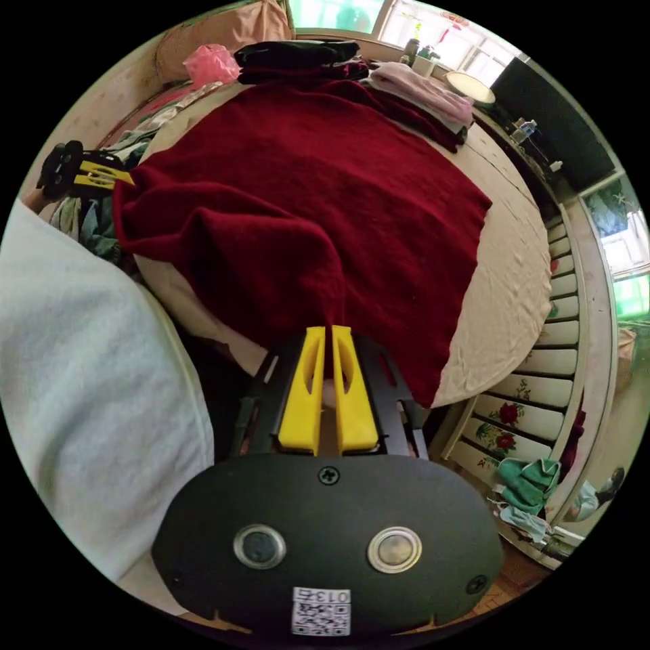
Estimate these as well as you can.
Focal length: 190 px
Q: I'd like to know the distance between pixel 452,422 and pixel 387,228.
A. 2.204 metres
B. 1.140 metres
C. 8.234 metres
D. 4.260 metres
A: B.
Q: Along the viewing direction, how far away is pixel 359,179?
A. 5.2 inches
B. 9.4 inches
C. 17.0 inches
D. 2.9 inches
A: B.
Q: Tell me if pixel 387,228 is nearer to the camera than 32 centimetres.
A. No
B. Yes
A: B.
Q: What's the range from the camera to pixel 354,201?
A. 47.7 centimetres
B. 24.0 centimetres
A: B.
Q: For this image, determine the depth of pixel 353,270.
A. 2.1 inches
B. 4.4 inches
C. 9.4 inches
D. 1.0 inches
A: C.
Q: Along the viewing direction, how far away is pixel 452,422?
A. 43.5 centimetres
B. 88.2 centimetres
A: B.
